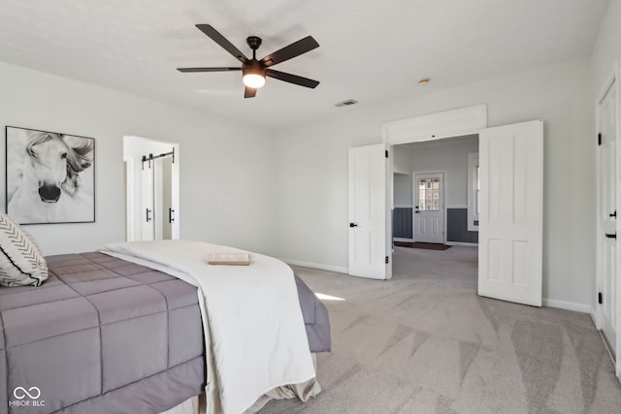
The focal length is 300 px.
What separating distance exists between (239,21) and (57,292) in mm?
2287

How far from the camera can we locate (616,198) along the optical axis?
2225 millimetres

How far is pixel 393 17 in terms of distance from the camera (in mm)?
2471

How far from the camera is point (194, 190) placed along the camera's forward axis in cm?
476

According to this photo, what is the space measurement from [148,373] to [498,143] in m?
3.92

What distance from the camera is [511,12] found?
2.41m

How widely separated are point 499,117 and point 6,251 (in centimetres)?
447

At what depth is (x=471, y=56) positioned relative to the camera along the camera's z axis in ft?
10.2

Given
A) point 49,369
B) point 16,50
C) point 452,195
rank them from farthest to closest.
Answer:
point 452,195 → point 16,50 → point 49,369

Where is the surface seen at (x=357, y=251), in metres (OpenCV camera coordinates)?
(0.74, 0.70, 4.80)

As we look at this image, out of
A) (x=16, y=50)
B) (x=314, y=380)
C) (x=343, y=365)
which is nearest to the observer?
(x=314, y=380)

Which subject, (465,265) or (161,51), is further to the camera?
(465,265)

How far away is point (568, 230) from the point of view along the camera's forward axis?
3.23 metres

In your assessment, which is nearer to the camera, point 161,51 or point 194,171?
point 161,51

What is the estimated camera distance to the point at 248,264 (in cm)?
180

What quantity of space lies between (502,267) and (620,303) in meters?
1.55

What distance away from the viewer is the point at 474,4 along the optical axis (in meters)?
2.31

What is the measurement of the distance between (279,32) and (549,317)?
3715 millimetres

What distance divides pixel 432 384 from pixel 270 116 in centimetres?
441

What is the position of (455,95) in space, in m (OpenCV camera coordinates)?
(1.88, -1.44, 3.94)

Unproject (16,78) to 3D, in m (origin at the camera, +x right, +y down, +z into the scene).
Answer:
(-3.13, -1.37, 3.24)

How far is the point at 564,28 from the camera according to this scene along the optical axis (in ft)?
8.61

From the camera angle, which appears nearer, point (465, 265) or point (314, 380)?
point (314, 380)
